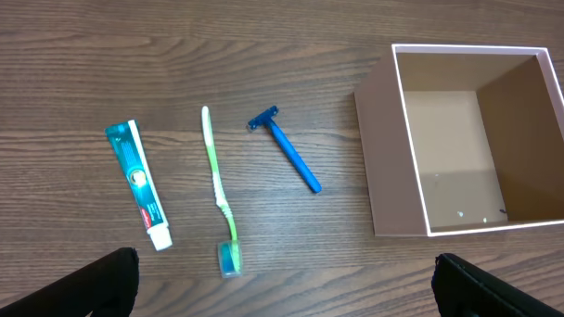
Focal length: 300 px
1. Estimate the distance between the camera and the spot at x=173, y=47. Measure in centimetres. Just the number.
37.1
2. What's the as-the-crow-flies distance from the spot at x=547, y=35 to the spot at x=25, y=136 (centimetres)? Just the number.
73.1
3. Find the distance between the spot at x=136, y=306 and the camera. Measure in centimetres. Just the number.
29.7
4. Where along the depth axis is the spot at x=306, y=270, counting from the camera (centimetres)? Just the number.
32.8
